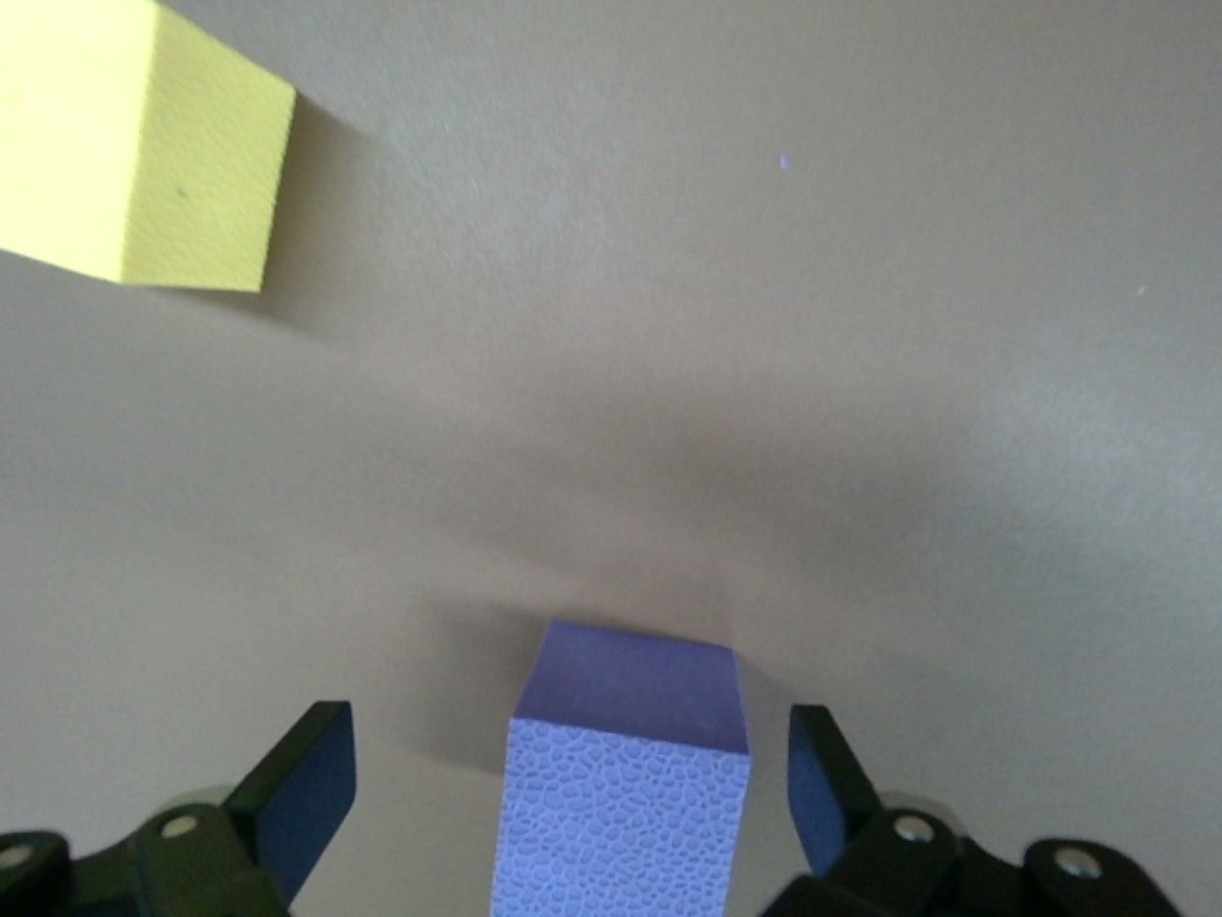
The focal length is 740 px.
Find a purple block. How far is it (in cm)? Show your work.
Position in the image: (627, 757)
Opposite edges: (504, 766), (747, 792)
Size in the image = √((747 − 504)² + (792 − 766)²) = 244 px
Actual size ≈ 6.0 cm
Depth = focal length × actual size / size in the image = 740 × 6.0 / 244 = 18.2 cm
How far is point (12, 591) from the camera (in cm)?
24.6
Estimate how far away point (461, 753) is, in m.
0.248
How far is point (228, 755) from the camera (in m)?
0.254
